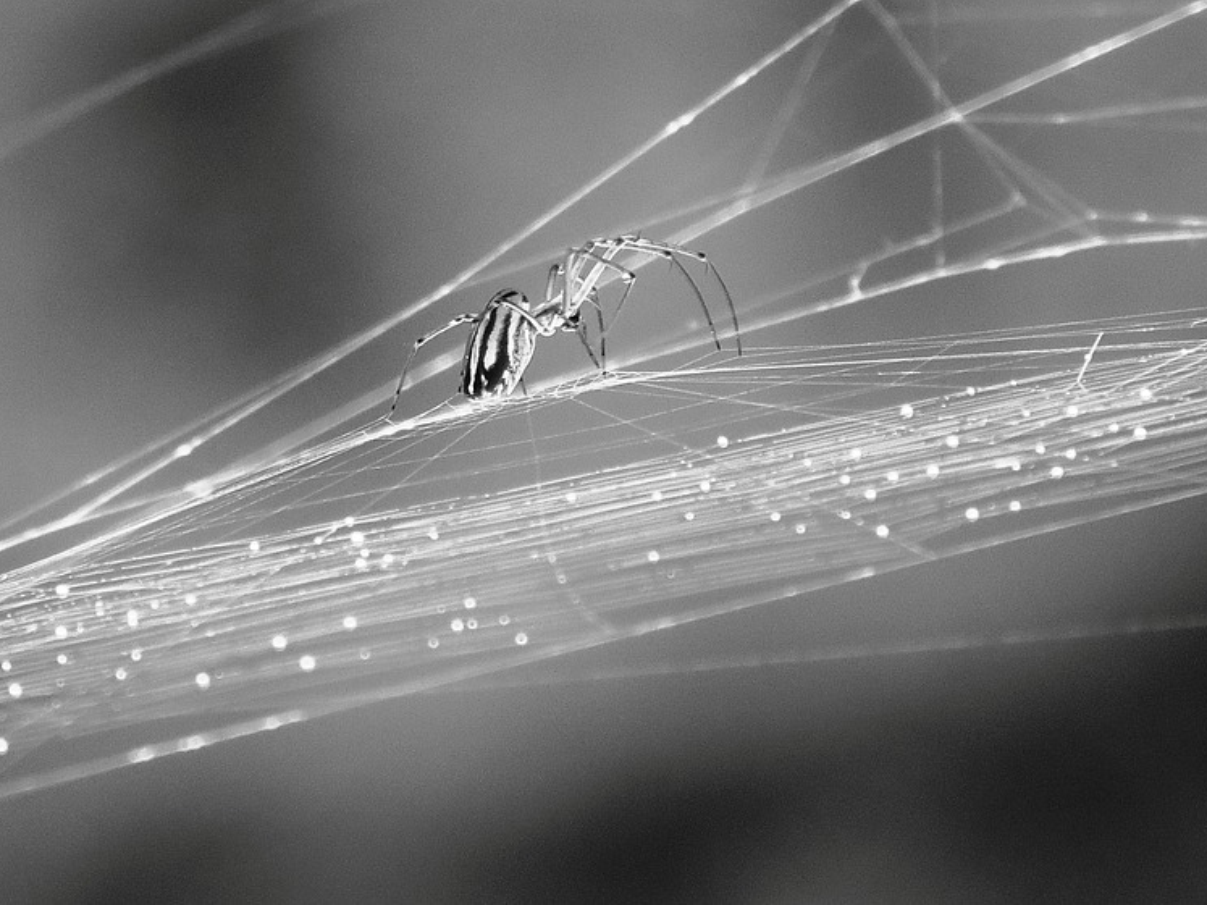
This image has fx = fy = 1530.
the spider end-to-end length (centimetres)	2
